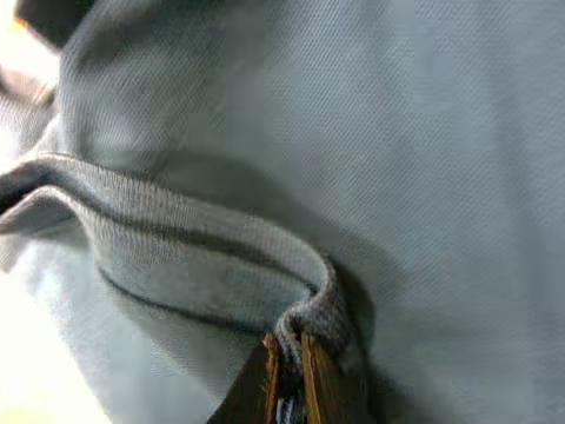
How far is the surface at (x=304, y=141) from me, looking through this camera?
Measured from the camera, the surface at (x=304, y=141) is 11.0 centimeters away.

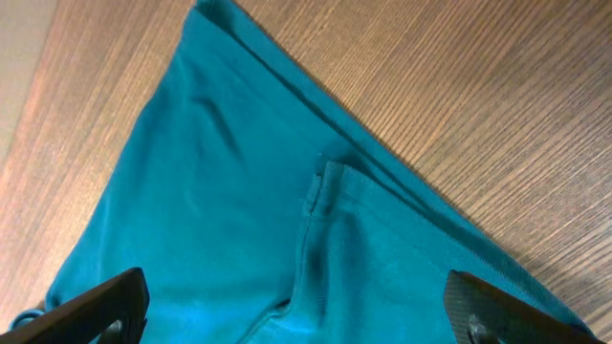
How far is the surface at (x=351, y=282) from me, looking through this camera?
Measured from the camera, the surface at (x=351, y=282) is 21.0 centimeters away.

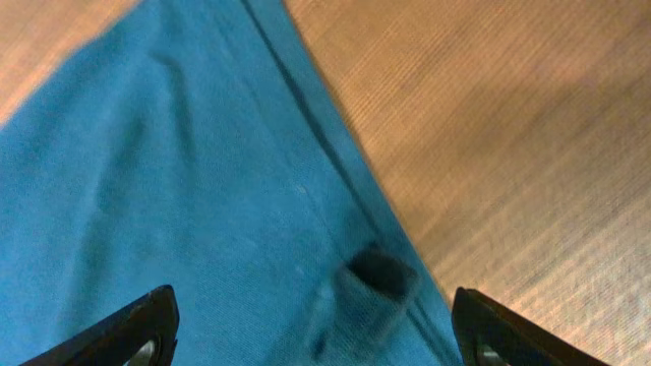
How far is the surface at (x=548, y=262) from me, looking through this camera?
Measured from the camera, the surface at (x=548, y=262) is 12.6 centimeters away.

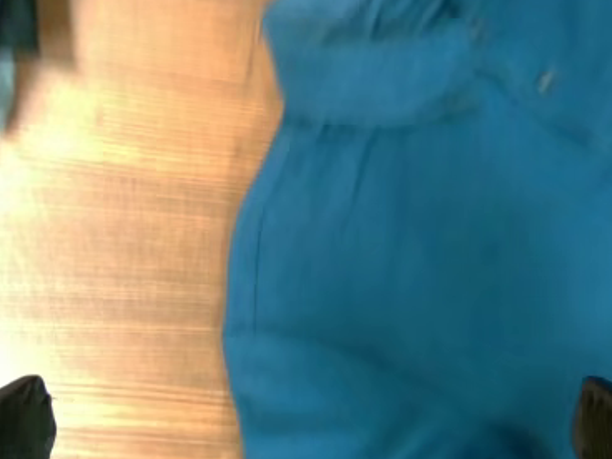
How far is the surface at (x=456, y=351) from me, looking through this camera?
Measured from the camera, the surface at (x=456, y=351) is 36.2 centimeters away.

